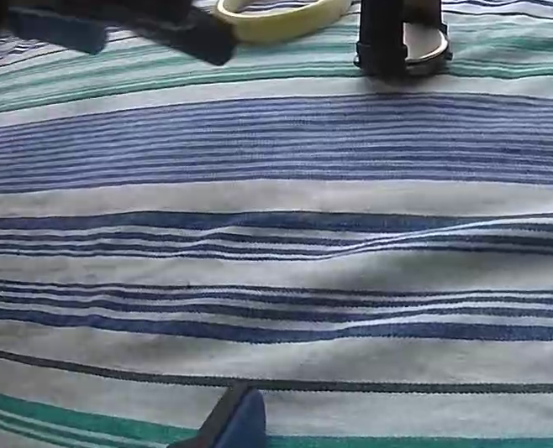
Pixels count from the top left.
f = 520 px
Which of the point at 296,340 and the point at 26,114 is at the front, depth-wise?
1: the point at 296,340
2: the point at 26,114
-> 1
Report the depth value at the point at 536,102.
1: 1.5 in
2: 3.3 in
3: 7.1 in
-> 3
Quick one: depth of the point at 468,85?
1: 7.7 in
2: 10.9 in
3: 5.5 in
4: 15.4 in
-> 1
Give the depth of the point at 214,309 relative to the camera.
1: 2.2 in
2: 3.6 in
3: 5.9 in
4: 9.7 in
-> 3
